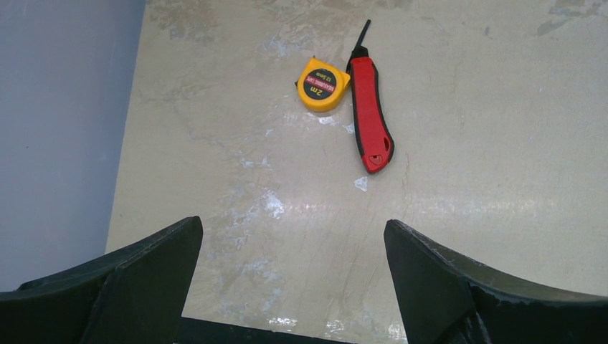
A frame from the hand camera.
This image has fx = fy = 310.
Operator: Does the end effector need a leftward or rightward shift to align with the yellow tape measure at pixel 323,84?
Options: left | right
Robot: right
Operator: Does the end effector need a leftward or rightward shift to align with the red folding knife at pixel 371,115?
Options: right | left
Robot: right
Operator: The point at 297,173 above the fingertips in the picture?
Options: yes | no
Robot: yes
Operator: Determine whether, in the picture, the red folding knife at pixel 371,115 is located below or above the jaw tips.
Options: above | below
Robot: above
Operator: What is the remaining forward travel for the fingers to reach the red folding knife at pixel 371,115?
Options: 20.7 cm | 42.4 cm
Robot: 20.7 cm
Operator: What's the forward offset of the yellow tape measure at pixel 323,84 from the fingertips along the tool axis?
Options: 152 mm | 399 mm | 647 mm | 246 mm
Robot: 246 mm
